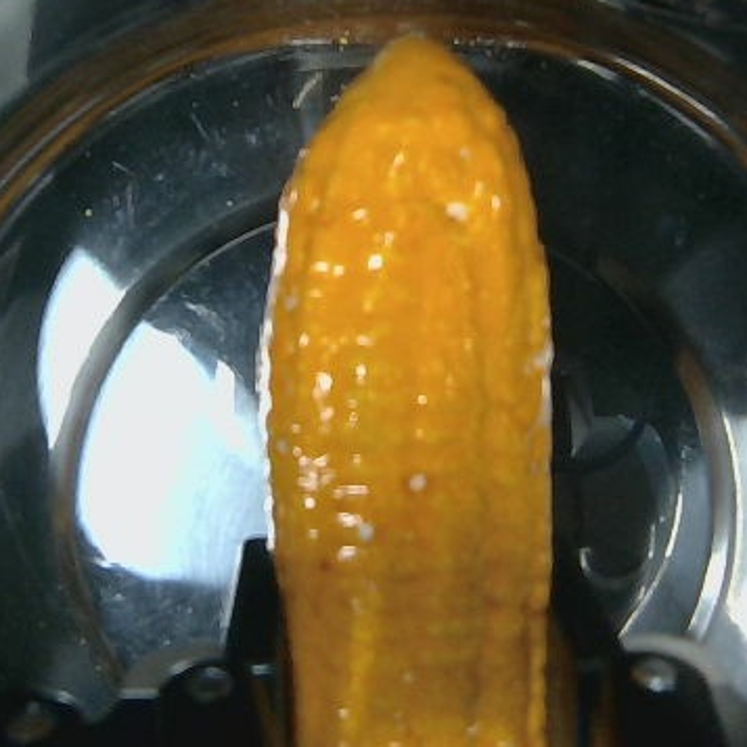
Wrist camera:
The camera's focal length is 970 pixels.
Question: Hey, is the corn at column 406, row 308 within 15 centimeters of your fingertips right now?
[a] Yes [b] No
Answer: [a] Yes

